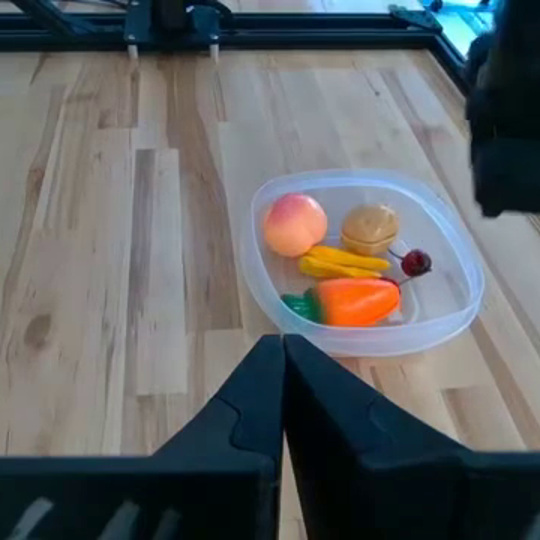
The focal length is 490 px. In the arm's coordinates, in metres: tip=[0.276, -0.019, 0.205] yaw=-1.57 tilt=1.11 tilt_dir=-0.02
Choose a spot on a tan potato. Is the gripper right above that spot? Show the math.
Tan potato: at (369, 227)
Going straight down, the gripper lands: below the picture
Error right in the picture ~ 0.104 m
Error up in the picture ~ 0.241 m
Picture right, in the arm's axes = (cos(yaw), sin(yaw)) = (cos(-1.57), sin(-1.57)) = (0.001, -1.000)
Picture up, in the arm's axes = (-sin(yaw), cos(yaw)) = (1.000, 0.001)
Move = error right * picture right + error up * picture up = 0.104 * (0.001, -1.000) + 0.241 * (1.000, 0.001) = (0.241, -0.104) m
Target = tip + move = (0.276, -0.019) + (0.241, -0.104) = (0.517, -0.123) m
Distance to move = sqrt(0.241**2 + (-0.104)**2) = 0.262 m
Lined up (within 0.02 m)? 0.262 >= 0.02, so no
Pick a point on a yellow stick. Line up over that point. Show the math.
Yellow stick: at (344, 260)
Going straight down, the gripper lands: below the picture
Error right in the picture ~ 0.082 m
Error up in the picture ~ 0.217 m
Picture right, in the arm's axes = (cos(yaw), sin(yaw)) = (cos(-1.57), sin(-1.57)) = (0.001, -1.000)
Picture up, in the arm's axes = (-sin(yaw), cos(yaw)) = (1.000, 0.001)
Move = error right * picture right + error up * picture up = 0.082 * (0.001, -1.000) + 0.217 * (1.000, 0.001) = (0.217, -0.082) m
Target = tip + move = (0.276, -0.019) + (0.217, -0.082) = (0.493, -0.101) m
Distance to move = sqrt(0.217**2 + (-0.082)**2) = 0.232 m
Lined up to begin with (within 0.02 m)? 0.232 >= 0.02, so no
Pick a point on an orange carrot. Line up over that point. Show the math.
Orange carrot: at (357, 302)
Going straight down, the gripper lands: below the picture
Error right in the picture ~ 0.086 m
Error up in the picture ~ 0.171 m
Picture right, in the arm's axes = (cos(yaw), sin(yaw)) = (cos(-1.57), sin(-1.57)) = (0.001, -1.000)
Picture up, in the arm's axes = (-sin(yaw), cos(yaw)) = (1.000, 0.001)
Move = error right * picture right + error up * picture up = 0.086 * (0.001, -1.000) + 0.171 * (1.000, 0.001) = (0.171, -0.086) m
Target = tip + move = (0.276, -0.019) + (0.171, -0.086) = (0.447, -0.105) m
Distance to move = sqrt(0.171**2 + (-0.086)**2) = 0.191 m
Lined up to begin with (within 0.02 m)? 0.191 >= 0.02, so no
